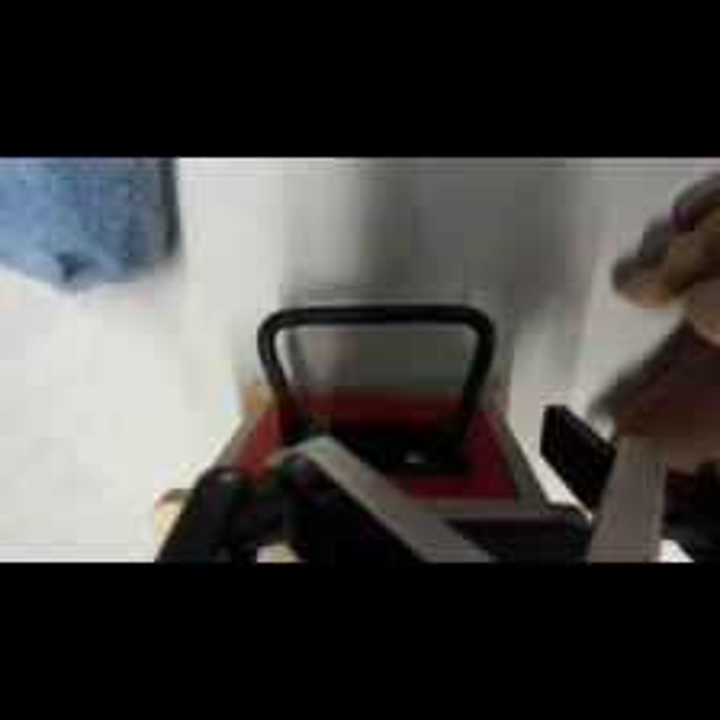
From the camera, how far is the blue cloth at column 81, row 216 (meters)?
It's roughly 0.144 meters from the lens.
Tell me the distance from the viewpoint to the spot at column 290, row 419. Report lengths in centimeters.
The camera is 18.5 centimeters from the spot at column 290, row 419.
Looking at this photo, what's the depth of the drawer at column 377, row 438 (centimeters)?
The drawer at column 377, row 438 sits about 19.3 centimeters away.
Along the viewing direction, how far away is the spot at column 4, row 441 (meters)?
It's about 0.260 meters away.
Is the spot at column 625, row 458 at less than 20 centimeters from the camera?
Yep
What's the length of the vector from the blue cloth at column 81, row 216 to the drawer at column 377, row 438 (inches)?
Close to 6.0 inches.
